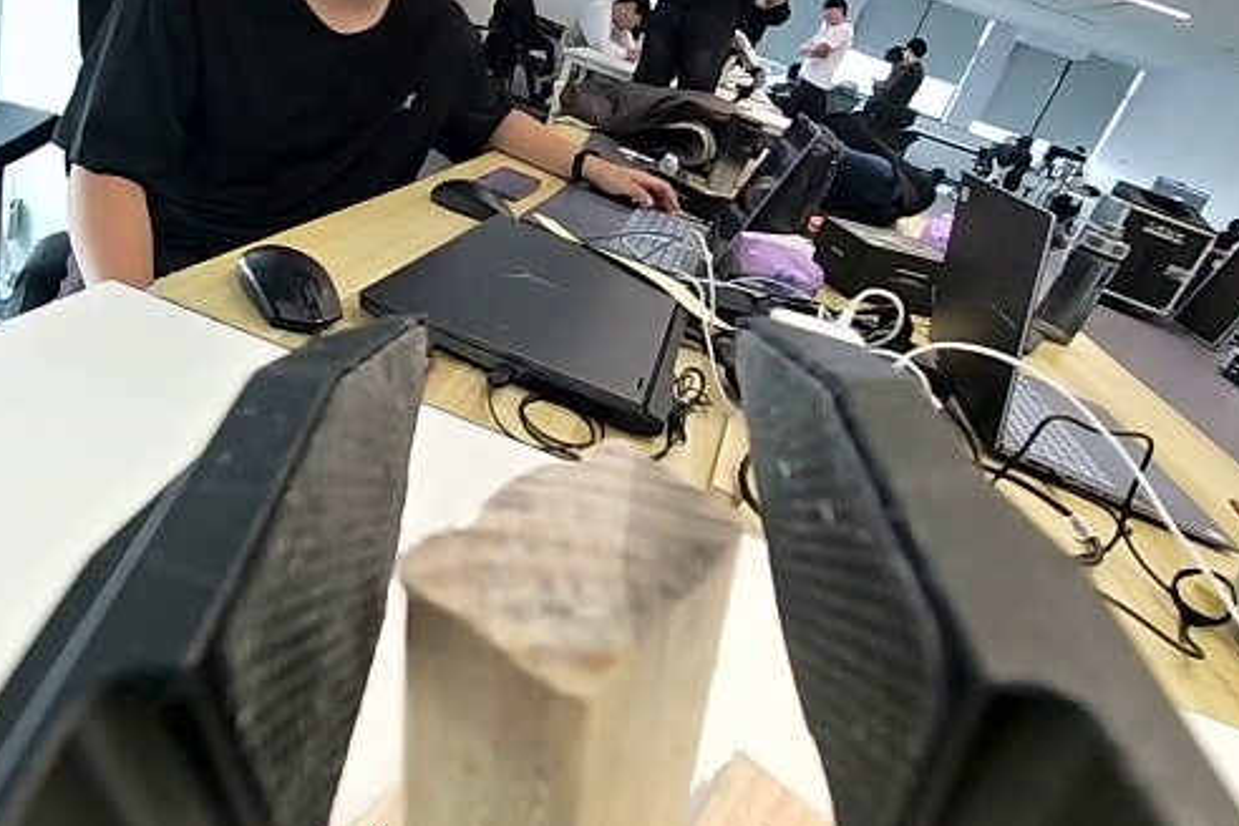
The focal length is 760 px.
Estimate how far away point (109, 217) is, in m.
0.863
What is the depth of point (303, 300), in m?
0.549
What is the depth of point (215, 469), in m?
0.063
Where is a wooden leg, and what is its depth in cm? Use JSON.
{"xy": [570, 613], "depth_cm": 8.3}
